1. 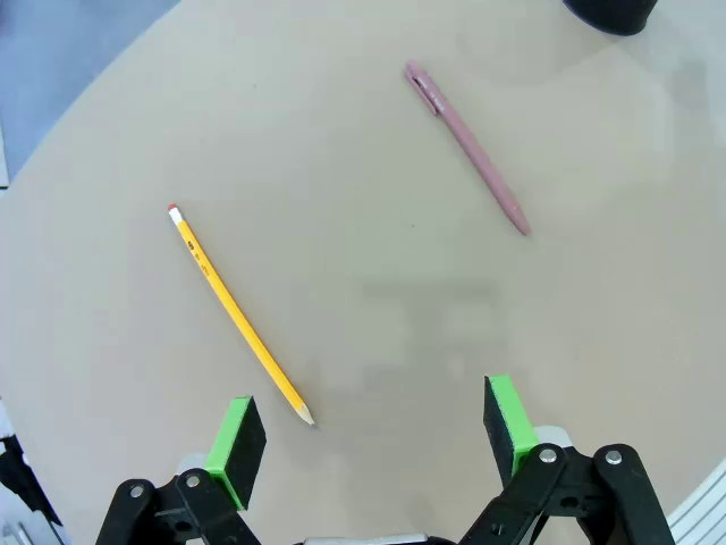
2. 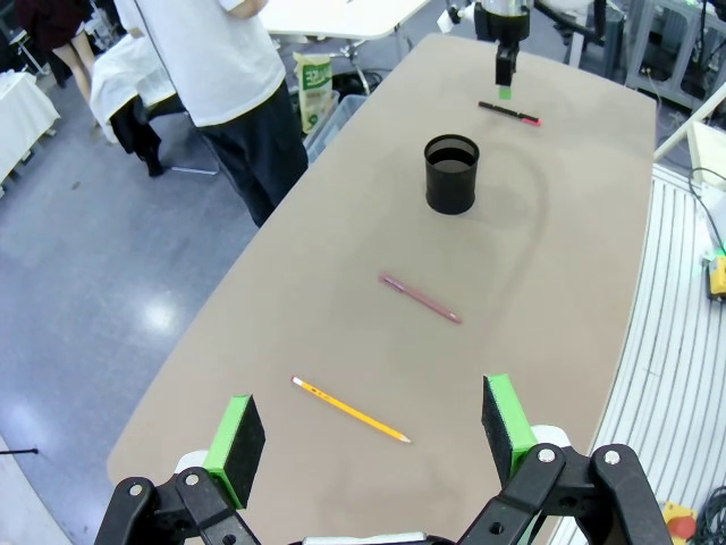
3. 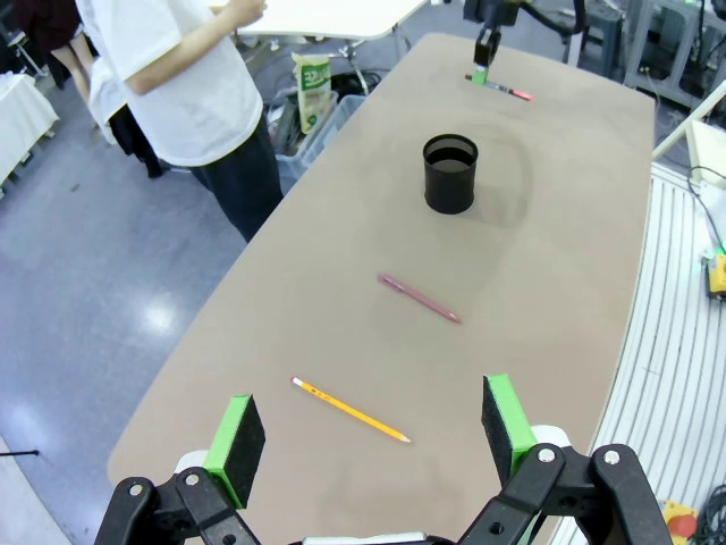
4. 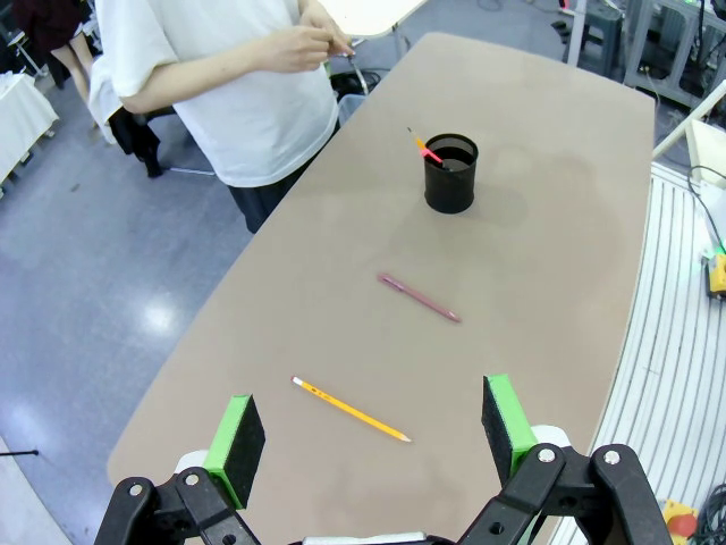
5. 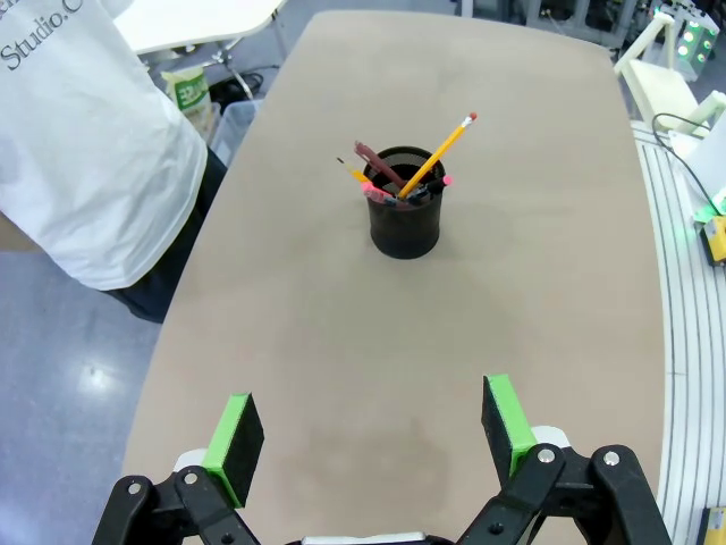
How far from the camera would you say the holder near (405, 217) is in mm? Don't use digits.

three hundred ninety-six millimetres

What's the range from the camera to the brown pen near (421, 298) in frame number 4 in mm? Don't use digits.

five hundred eighty-six millimetres

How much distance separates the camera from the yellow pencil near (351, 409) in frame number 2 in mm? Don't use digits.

five hundred twenty millimetres

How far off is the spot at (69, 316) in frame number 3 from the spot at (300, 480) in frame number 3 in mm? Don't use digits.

two thousand one hundred one millimetres

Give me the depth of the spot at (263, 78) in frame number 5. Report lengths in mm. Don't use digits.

two thousand twenty-two millimetres

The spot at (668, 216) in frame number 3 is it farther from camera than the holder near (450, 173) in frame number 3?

yes

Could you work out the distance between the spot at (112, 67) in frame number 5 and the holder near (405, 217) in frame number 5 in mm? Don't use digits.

four hundred sixty-nine millimetres

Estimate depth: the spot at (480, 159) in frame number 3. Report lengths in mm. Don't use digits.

seven hundred millimetres

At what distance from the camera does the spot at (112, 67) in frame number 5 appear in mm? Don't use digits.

four hundred fifty millimetres

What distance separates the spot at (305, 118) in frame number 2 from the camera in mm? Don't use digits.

one thousand nine hundred seventy-nine millimetres

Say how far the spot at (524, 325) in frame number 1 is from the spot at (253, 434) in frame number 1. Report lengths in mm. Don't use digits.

one hundred seventy-three millimetres

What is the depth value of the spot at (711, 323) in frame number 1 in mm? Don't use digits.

two hundred thirteen millimetres

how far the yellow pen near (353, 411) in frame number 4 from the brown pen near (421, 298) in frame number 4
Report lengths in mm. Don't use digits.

one hundred eighty-seven millimetres

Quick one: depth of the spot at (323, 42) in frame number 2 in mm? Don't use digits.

two thousand six hundred fifty-five millimetres

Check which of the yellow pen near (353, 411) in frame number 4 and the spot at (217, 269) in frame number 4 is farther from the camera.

the spot at (217, 269) in frame number 4

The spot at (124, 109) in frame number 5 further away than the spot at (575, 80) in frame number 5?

no

